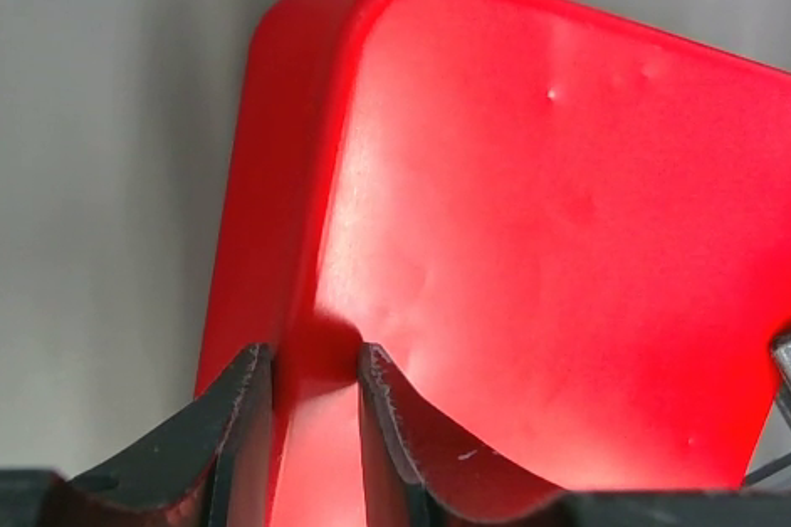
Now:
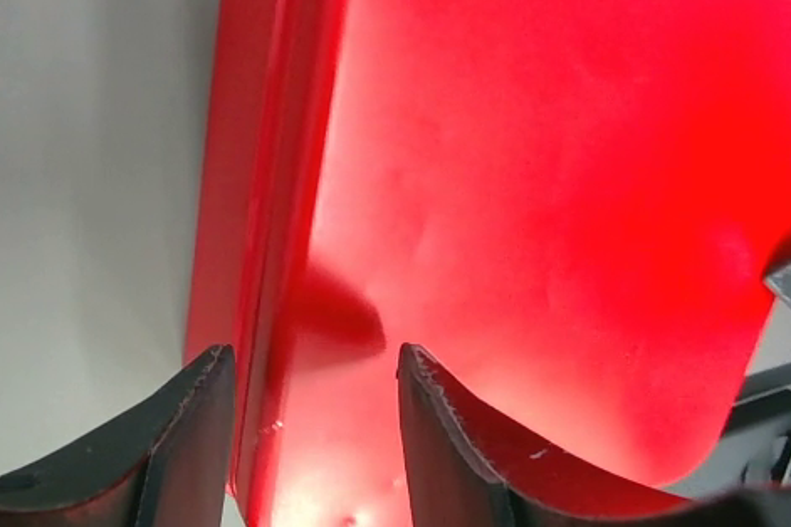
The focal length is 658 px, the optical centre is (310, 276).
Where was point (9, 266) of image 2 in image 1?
out of view
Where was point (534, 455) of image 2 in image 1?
on the gripper
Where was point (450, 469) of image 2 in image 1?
on the gripper
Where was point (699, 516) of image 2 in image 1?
on the gripper
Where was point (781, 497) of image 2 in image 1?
on the gripper
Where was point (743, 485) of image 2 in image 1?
on the gripper
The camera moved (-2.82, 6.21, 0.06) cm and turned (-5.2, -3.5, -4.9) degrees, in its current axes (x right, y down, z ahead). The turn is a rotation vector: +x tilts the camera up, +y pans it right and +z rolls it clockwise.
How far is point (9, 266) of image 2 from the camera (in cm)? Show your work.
Same point in image 1: out of view, so can't triangulate
Depth ≈ 19.0 cm
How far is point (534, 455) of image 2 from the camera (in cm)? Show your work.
Same point in image 1: it moves with the camera, so can't triangulate
Depth ≈ 8.3 cm
